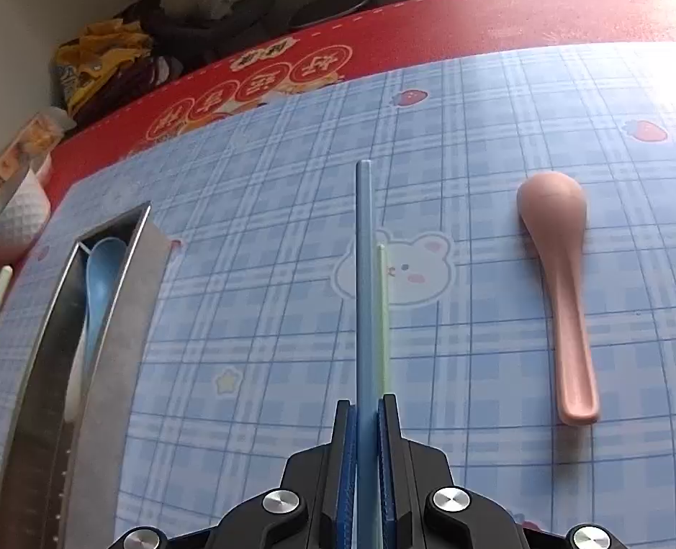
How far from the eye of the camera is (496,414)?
6.53 inches

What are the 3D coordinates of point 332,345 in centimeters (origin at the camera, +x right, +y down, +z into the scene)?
(-0.3, 3.5, 22.0)

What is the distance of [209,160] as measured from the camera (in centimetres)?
39.8

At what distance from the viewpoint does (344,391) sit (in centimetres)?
20.1

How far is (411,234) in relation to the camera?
0.242 meters

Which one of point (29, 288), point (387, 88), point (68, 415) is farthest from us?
point (29, 288)

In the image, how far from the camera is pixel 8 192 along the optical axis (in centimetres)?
53.9

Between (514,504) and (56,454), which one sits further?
(56,454)

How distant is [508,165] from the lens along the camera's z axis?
24.6 cm

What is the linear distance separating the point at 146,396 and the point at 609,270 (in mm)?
267

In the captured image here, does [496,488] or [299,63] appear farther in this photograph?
[299,63]

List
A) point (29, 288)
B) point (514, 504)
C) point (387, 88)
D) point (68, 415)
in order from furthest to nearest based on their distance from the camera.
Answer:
point (29, 288), point (387, 88), point (68, 415), point (514, 504)

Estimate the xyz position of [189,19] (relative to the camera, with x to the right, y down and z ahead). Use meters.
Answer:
(-0.392, -0.670, 0.978)

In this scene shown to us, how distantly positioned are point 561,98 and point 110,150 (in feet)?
1.864

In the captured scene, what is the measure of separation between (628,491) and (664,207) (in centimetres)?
14.8

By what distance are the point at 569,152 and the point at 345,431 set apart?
223 millimetres

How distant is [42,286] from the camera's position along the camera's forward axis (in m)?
0.415

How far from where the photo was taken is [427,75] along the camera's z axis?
0.344 m

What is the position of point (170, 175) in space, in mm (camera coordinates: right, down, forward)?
(-167, -101, 416)

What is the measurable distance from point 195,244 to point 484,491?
26.0 centimetres

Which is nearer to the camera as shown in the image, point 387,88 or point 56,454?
point 56,454

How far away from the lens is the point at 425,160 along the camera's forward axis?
0.909 ft

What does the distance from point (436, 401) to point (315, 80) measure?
35.0cm
